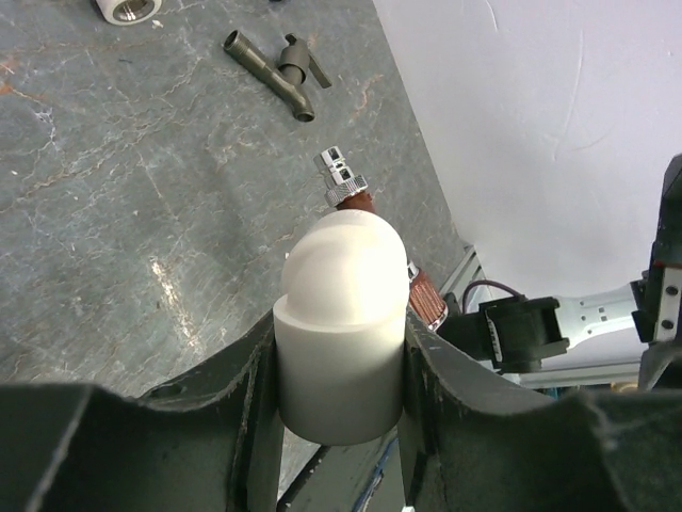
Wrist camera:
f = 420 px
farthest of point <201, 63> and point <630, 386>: point <630, 386>
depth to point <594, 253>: 719 mm
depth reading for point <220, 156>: 327 mm
